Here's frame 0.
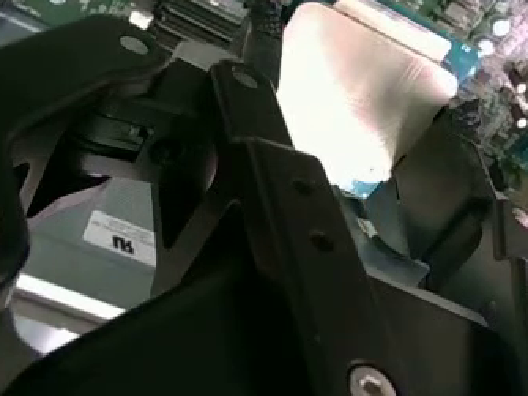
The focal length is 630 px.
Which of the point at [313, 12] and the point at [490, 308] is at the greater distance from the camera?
That's the point at [313, 12].
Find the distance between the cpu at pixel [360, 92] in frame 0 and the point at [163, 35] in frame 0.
About 18.4 centimeters.
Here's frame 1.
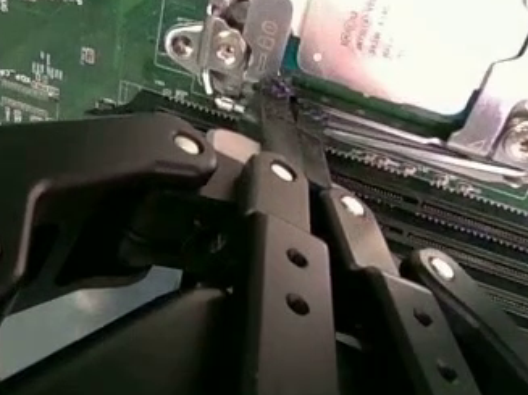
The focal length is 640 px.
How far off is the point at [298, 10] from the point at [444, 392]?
8.6 centimeters or so.
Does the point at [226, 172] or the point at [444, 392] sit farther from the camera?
The point at [226, 172], I'd say.
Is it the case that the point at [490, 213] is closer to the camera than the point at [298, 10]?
no
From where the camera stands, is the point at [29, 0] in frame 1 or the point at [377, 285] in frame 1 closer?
The point at [377, 285] in frame 1 sits closer.
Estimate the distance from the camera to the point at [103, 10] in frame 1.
15.6 centimeters, roughly.
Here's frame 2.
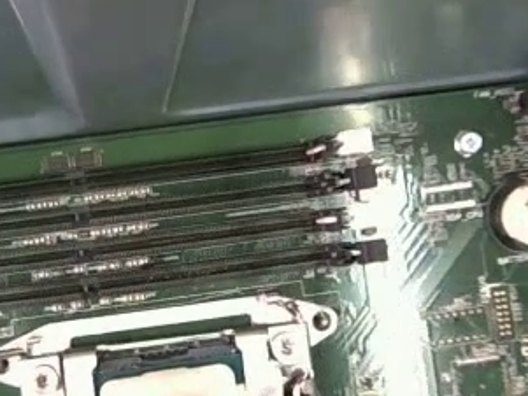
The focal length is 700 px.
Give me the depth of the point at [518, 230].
Maybe 21.8 centimeters.
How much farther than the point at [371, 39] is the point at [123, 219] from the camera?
About 4.9 centimeters.
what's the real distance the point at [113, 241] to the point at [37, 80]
Approximately 6.7 centimeters.
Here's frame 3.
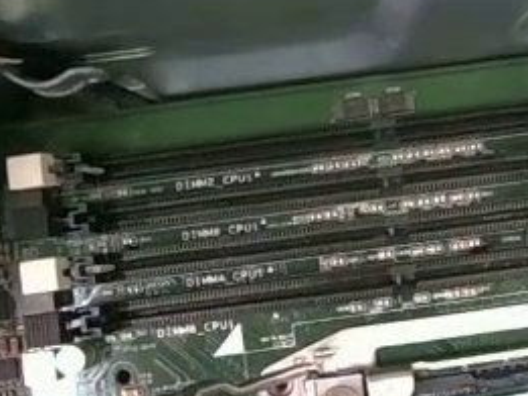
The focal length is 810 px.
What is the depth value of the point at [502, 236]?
It's roughly 16.6 centimeters from the lens.
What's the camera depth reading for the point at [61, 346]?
Approximately 15.5 centimeters.
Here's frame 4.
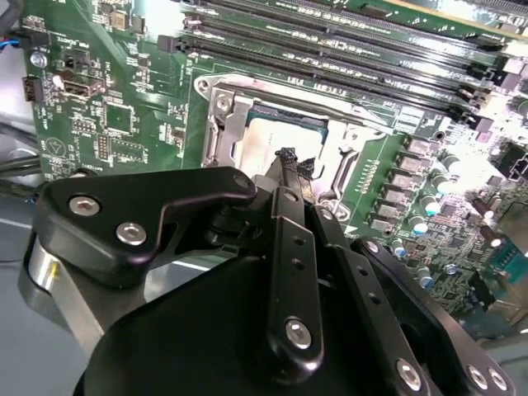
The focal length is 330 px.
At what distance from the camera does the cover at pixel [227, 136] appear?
About 17.5 centimeters.
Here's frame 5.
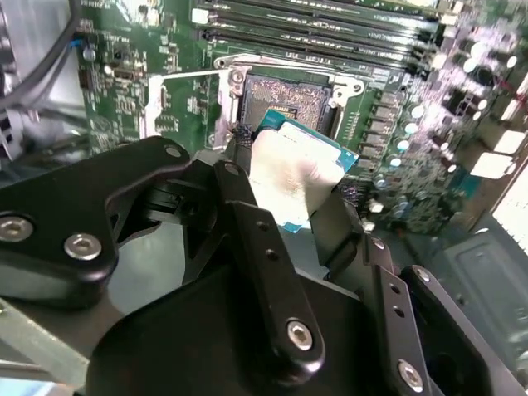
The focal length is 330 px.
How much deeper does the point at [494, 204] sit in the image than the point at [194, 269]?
About 14.0 centimeters further away.
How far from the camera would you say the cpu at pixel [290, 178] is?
Roughly 14.8 centimeters.
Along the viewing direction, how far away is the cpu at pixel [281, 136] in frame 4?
I'd say 17.1 centimeters.
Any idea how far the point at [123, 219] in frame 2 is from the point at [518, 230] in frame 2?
11.5 centimeters
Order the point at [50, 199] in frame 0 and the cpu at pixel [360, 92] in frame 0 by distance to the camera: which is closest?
The point at [50, 199] in frame 0 is the nearer one.
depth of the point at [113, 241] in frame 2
The depth is 19.8 centimeters.
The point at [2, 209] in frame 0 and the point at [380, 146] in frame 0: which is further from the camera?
My answer is the point at [380, 146] in frame 0.
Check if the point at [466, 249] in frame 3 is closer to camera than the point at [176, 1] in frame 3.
no
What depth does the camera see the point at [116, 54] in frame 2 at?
Around 13.1 centimeters.
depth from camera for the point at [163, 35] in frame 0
30.5 centimeters from the camera.
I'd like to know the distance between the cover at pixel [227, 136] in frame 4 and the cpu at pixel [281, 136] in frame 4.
Somewhere around 2.9 centimeters.
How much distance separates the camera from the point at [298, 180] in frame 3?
17.0 centimeters.
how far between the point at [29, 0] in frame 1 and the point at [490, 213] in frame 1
Around 12.8 centimeters.
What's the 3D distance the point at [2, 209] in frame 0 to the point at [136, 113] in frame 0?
3.7 centimeters or so.
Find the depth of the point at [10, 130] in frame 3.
About 17.6 centimeters.
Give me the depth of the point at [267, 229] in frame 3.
Maybe 17.0 centimeters.
